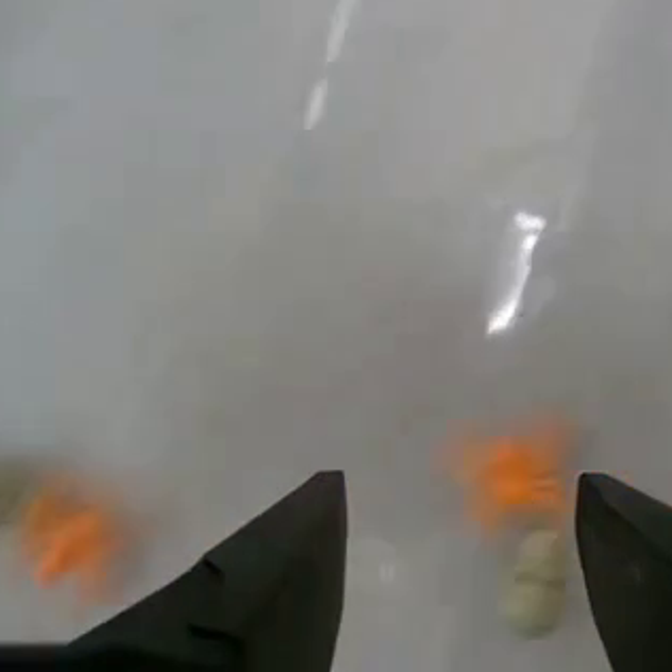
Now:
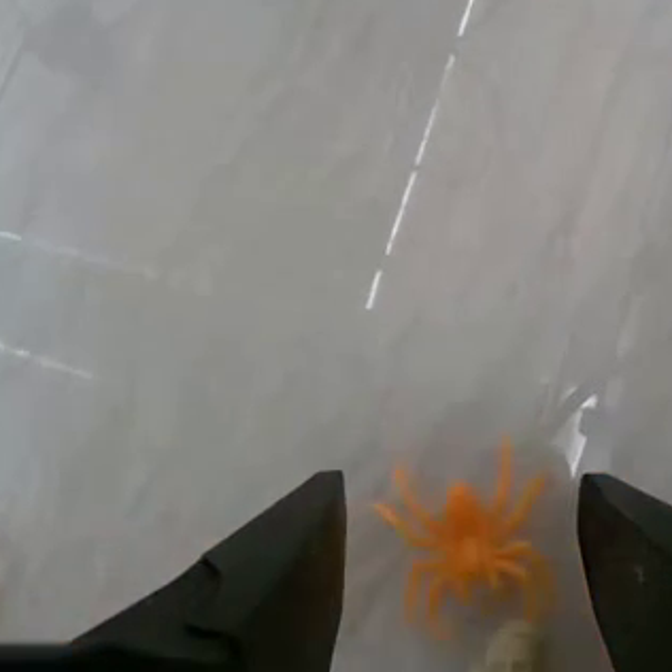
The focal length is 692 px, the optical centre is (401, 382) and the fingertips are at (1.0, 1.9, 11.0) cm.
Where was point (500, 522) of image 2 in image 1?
[535, 463]
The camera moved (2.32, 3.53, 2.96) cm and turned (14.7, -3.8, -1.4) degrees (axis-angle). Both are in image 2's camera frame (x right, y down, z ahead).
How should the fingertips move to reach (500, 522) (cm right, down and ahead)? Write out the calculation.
In image 1: (535, 463)
Lens distortion: small
Without the rotation = (535, 463) rotated by (-14.7, 3.8, 1.4) degrees = (590, 660)
Parallax in y = 660 − 522 = 138 px
Pixels from centre = 660 − 382 = 278 px
Depth = (focal length × move down − pixels from centre × move ahead) / parallax = (692 × 3.53 − 278 × 2.96) / 138 = (2442.76 − 822.88) / 138 = 1619.88 / 138 = 11.7 cm
Right of the camera = (x − centre x) × depth / focal length = (500 − 401) × 11.7 / 692 = 1.7 cm
Down from the camera = (y − centre y) × depth / focal length = (522 − 382) × 11.7 / 692 = 2.4 cm
From the fingertips = (right, down, depth) − fingertips = (1.7, 2.4, 11.7) − (1.0, 1.9, 11.0) = (0.7, 0.5, 0.7) cm
If I closed now, would that point be between the fingertips? maybe
